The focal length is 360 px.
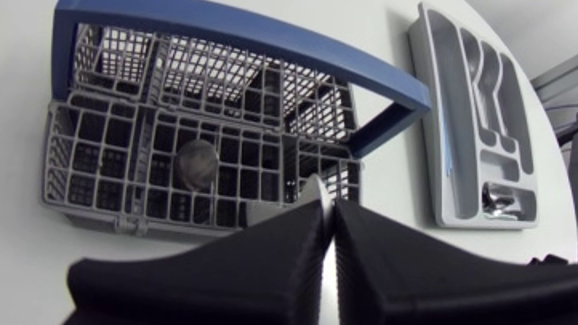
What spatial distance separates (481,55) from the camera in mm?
566

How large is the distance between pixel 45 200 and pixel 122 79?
91 millimetres

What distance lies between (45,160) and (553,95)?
1039 mm

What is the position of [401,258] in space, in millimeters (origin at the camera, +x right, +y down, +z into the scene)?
(19, 17, 58)

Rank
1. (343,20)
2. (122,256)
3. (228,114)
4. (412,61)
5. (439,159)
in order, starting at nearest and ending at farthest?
1. (228,114)
2. (122,256)
3. (439,159)
4. (343,20)
5. (412,61)

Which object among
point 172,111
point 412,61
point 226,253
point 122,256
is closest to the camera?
point 226,253

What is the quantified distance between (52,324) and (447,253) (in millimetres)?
320

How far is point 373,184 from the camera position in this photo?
0.43 metres

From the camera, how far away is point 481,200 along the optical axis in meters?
0.47

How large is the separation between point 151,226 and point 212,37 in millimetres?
114

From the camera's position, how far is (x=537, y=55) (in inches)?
39.43

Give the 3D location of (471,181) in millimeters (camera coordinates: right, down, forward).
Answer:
(264, 34, 482)

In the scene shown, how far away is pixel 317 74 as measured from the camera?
0.30 meters

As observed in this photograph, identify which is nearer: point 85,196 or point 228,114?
point 85,196

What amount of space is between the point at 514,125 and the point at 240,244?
27.83 inches

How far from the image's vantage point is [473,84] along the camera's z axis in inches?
22.55

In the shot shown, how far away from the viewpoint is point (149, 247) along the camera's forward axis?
0.993ft

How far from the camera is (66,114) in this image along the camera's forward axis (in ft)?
0.63

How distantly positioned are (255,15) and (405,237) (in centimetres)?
11.9

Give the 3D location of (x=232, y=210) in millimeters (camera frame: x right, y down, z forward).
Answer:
(-36, 31, 229)

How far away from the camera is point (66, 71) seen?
163mm
